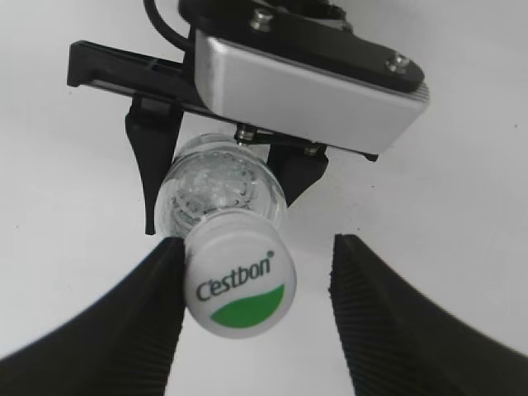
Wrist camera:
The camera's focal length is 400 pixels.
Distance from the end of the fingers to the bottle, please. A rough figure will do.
2 inches
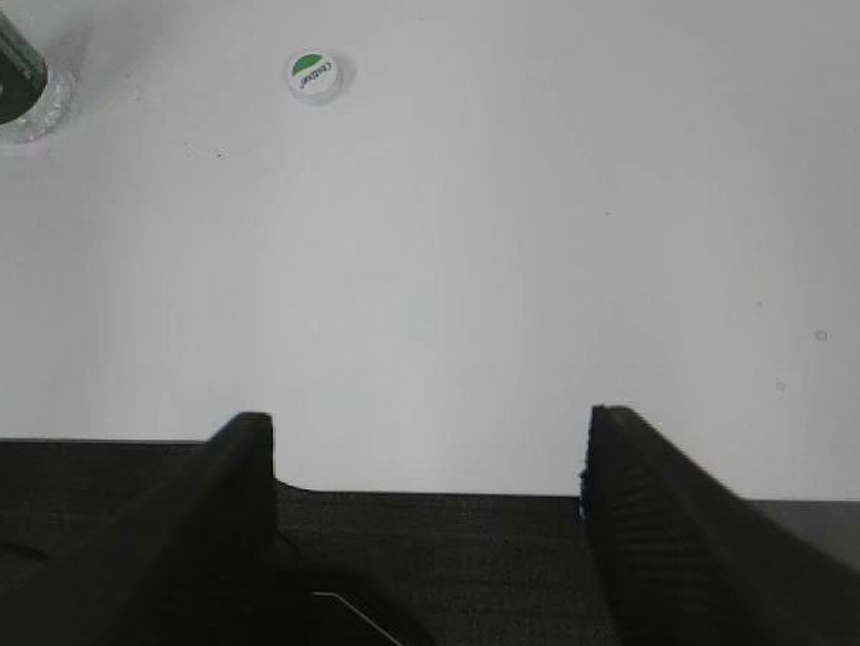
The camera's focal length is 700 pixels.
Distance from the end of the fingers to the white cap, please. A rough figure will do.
14 inches
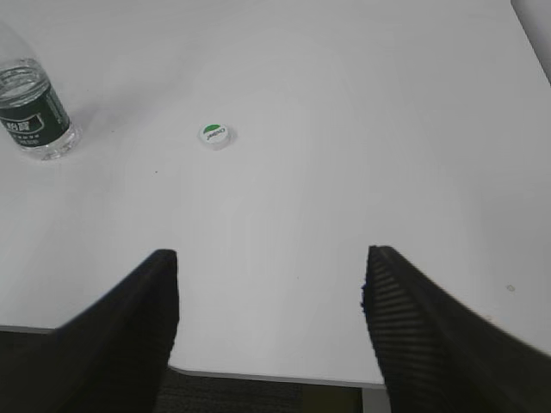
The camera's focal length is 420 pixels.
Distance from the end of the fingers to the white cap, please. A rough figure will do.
14 inches
